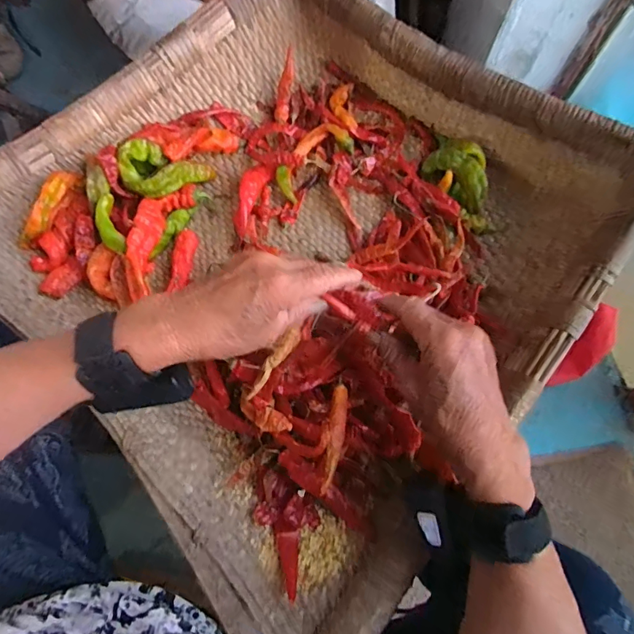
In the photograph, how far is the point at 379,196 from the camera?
58.1 cm

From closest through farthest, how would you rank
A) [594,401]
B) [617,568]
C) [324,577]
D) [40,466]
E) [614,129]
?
[324,577] → [40,466] → [614,129] → [617,568] → [594,401]

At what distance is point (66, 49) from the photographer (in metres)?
1.107

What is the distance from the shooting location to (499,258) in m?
0.534

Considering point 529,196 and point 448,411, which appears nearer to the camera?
point 448,411

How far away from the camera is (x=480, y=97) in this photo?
54.2cm

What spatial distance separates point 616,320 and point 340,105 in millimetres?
673

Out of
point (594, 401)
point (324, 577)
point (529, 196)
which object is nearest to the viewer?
point (324, 577)

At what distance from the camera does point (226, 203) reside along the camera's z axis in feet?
1.909

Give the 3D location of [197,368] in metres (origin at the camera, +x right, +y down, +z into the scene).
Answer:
(-0.124, 0.054, 0.454)

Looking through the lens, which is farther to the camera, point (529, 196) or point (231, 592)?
point (529, 196)

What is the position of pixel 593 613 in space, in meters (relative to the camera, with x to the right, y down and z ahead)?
(0.201, 0.216, 0.333)

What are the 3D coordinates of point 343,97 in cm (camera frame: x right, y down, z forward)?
(3.5, -30.9, 62.9)

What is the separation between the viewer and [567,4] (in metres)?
0.832

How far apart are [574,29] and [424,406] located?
0.931m

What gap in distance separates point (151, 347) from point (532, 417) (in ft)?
3.037

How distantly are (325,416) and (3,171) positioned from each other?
18.35 inches

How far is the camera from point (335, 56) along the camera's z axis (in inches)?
26.09

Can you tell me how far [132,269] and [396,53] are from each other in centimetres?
42.5

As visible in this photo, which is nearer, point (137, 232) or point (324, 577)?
point (324, 577)

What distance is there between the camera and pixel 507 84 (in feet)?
1.711

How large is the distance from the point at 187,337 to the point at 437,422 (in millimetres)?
181

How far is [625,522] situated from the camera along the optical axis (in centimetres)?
77.0
